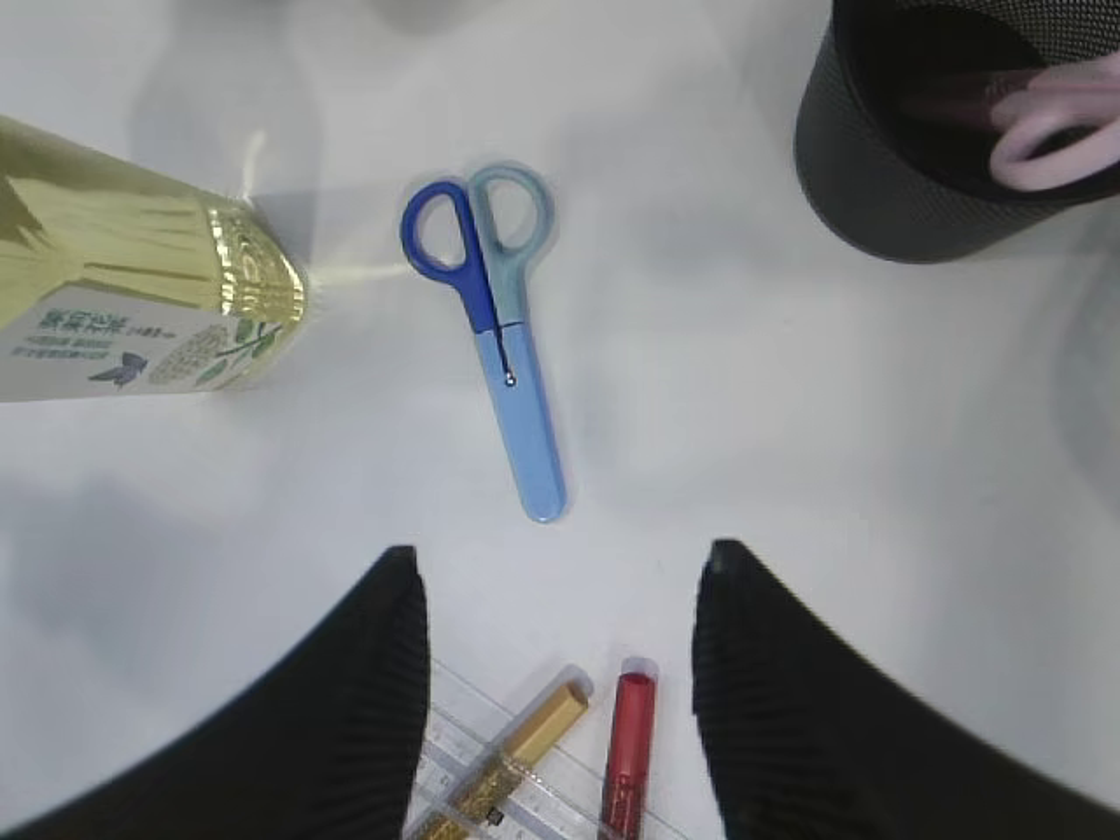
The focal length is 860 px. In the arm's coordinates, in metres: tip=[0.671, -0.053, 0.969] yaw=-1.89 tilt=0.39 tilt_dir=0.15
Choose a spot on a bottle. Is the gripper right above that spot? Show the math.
Bottle: pixel (146, 284)
Spot straight below the gripper: (638, 425)
Gap right in the picture ~ -0.119 m
Gap up in the picture ~ 0.044 m
Picture right, in the arm's axes = (cos(yaw), sin(yaw)) = (cos(-1.89), sin(-1.89)) = (-0.314, -0.949)
Picture up, in the arm's axes = (-sin(yaw), cos(yaw)) = (0.949, -0.314)
Move = gap right * picture right + gap up * picture up = -0.119 * (-0.314, -0.949) + 0.044 * (0.949, -0.314) = (0.079, 0.099) m
New position = tip + move = (0.671, -0.053) + (0.079, 0.099) = (0.750, 0.046) m
Distance to move = sqrt(0.079**2 + 0.099**2) = 0.127 m
Lined up (within 0.02 m)? 0.127 >= 0.02, so no
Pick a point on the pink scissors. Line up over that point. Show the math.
Pink scissors: pixel (1036, 104)
Spot straight below the gripper: (638, 425)
Gap right in the picture ~ 0.093 m
Gap up in the picture ~ 0.082 m
Picture right, in the arm's axes = (cos(yaw), sin(yaw)) = (cos(-1.89), sin(-1.89)) = (-0.314, -0.949)
Picture up, in the arm's axes = (-sin(yaw), cos(yaw)) = (0.949, -0.314)
Move = gap right * picture right + gap up * picture up = 0.093 * (-0.314, -0.949) + 0.082 * (0.949, -0.314) = (0.049, -0.114) m
New position = tip + move = (0.671, -0.053) + (0.049, -0.114) = (0.720, -0.167) m
Distance to move = sqrt(0.049**2 + (-0.114)**2) = 0.124 m
Already lined up (within 0.02 m)? 0.124 >= 0.02, so no
